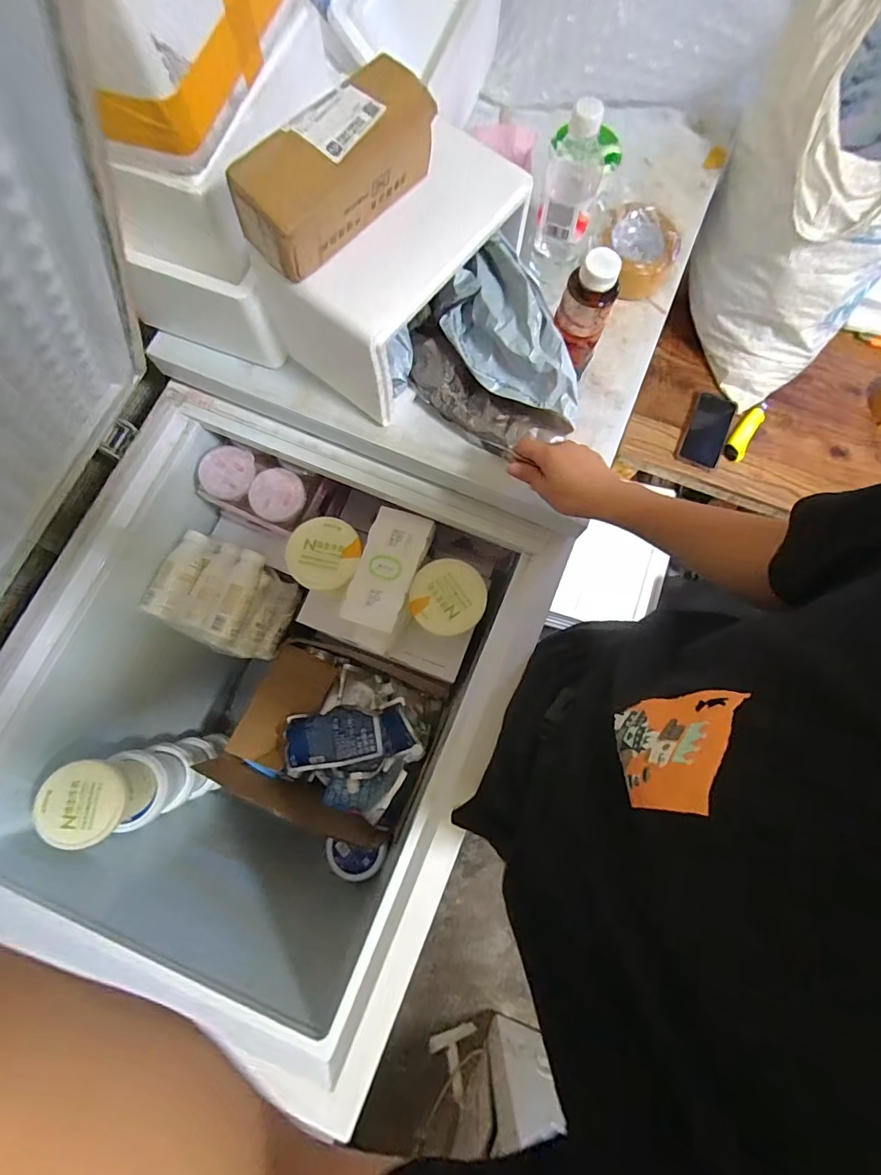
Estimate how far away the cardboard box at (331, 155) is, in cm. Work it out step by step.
Edges: (246, 239), (425, 85)
Physical size parallel to the image plane: about 23.1 cm
Apparent size = sqrt((425 - 246)^2 + (239 - 85)^2) = 236 px
Focal length: about 470 px
Distance from the camera = focal length * physical size / apparent size = 470 * 23.1 / 236 = 46.0 cm
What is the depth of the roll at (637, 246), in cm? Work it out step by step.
Edges: (640, 203), (640, 300)
Physical size parallel to the image plane: about 13.9 cm
Apparent size = 300 - 203 = 97 px
Distance from the camera = focal length * physical size / apparent size = 470 * 13.9 / 97 = 67.4 cm
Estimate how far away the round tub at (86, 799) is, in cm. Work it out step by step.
Edges: (42, 841), (142, 762)
Physical size parallel to the image plane: about 19.7 cm
Apparent size = sqrt((142 - 42)^2 + (841 - 762)^2) = 127 px
Distance from the camera = focal length * physical size / apparent size = 470 * 19.7 / 127 = 72.9 cm
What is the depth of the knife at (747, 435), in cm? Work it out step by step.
Edges: (762, 403), (730, 462)
Physical size parallel to the image plane: about 13.5 cm
Apparent size = sqrt((762 - 730)^2 + (462 - 403)^2) = 67 px
Distance from the camera = focal length * physical size / apparent size = 470 * 13.5 / 67 = 94.7 cm
